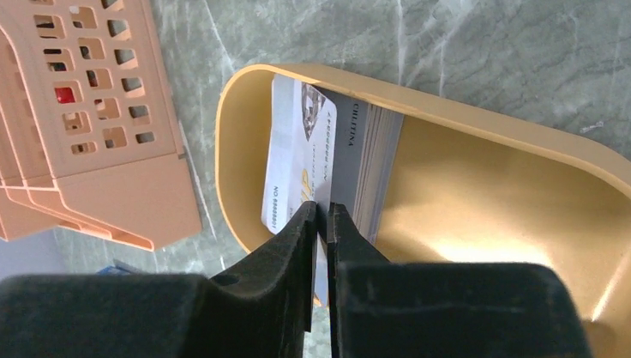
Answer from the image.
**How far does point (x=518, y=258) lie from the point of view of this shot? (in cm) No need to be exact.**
Roughly 15 cm.

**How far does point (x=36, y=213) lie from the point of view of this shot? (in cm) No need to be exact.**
Roughly 44 cm.

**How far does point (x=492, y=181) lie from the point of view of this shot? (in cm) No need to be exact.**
Roughly 15 cm.

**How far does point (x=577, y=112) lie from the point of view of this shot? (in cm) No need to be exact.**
Roughly 12 cm.

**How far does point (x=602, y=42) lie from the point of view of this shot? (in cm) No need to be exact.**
Roughly 12 cm.

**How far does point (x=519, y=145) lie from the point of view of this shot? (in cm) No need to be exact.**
Roughly 10 cm.

